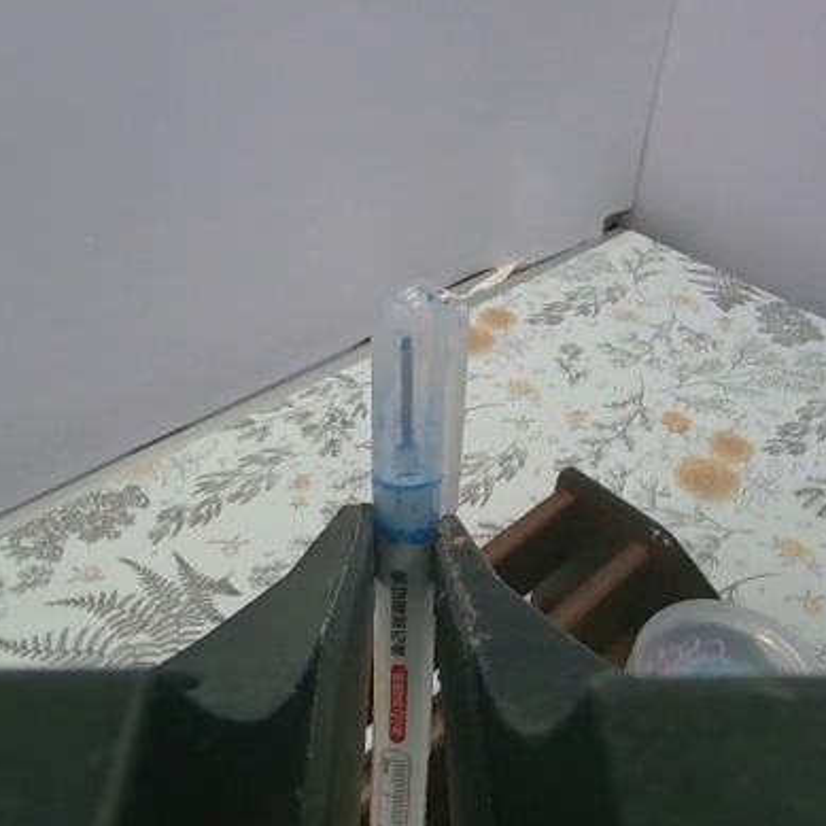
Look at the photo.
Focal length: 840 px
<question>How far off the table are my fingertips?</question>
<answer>241 millimetres</answer>
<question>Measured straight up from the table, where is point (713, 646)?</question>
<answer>127 millimetres</answer>
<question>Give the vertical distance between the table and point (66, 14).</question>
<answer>243 millimetres</answer>
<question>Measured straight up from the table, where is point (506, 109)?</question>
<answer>128 millimetres</answer>
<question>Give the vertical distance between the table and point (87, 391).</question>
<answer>35 millimetres</answer>
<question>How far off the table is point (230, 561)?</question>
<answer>0 millimetres</answer>
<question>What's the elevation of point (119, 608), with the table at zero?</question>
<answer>0 millimetres</answer>
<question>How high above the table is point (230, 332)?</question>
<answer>33 millimetres</answer>
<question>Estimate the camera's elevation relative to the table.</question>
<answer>351 millimetres</answer>
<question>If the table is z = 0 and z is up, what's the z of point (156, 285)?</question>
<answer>86 millimetres</answer>
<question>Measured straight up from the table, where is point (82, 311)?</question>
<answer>86 millimetres</answer>
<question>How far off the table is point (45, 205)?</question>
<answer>153 millimetres</answer>
